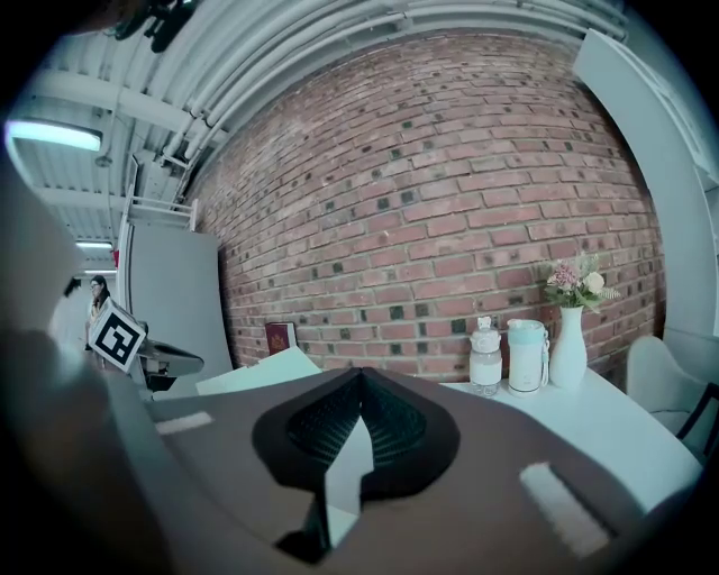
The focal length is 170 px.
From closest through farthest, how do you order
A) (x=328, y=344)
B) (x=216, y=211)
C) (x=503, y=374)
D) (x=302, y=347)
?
(x=503, y=374)
(x=328, y=344)
(x=302, y=347)
(x=216, y=211)

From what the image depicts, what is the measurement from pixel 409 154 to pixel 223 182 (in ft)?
4.440

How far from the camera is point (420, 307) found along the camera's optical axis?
0.484 m

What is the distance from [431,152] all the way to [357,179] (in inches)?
10.47

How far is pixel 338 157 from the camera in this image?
57.0 centimetres

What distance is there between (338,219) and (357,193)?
4.42 inches

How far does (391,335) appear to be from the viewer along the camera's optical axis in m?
0.520

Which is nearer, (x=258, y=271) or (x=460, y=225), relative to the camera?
(x=460, y=225)

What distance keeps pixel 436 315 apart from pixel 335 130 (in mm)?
822

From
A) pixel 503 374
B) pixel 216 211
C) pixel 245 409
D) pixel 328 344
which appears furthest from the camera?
pixel 216 211

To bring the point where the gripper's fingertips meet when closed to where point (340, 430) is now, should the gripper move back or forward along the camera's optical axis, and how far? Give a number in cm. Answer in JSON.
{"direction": "back", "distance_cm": 2.6}

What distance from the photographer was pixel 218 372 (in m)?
0.727

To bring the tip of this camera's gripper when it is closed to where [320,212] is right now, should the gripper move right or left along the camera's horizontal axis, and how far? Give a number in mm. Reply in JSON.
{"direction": "left", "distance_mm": 153}

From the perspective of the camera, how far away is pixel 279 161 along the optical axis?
0.701 metres

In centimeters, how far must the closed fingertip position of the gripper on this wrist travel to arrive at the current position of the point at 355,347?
49.2

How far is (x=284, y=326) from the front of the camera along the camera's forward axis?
0.629 meters

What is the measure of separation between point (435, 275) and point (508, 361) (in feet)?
1.123

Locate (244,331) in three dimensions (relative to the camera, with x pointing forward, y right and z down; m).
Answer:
(0.836, -0.678, 0.272)

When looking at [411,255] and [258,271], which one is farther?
[258,271]

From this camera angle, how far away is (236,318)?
2.834 ft

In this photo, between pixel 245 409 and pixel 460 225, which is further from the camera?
pixel 460 225

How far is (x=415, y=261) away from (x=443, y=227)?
0.422 feet

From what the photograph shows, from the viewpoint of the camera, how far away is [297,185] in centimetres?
65.1

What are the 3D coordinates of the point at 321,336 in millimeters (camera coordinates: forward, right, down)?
(622, -157, 199)

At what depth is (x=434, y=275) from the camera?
1.531ft

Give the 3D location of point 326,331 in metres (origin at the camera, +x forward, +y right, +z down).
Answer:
(0.613, -0.137, 0.178)

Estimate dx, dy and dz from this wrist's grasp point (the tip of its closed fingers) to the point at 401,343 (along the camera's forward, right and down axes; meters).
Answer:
(0.402, 0.128, 0.131)
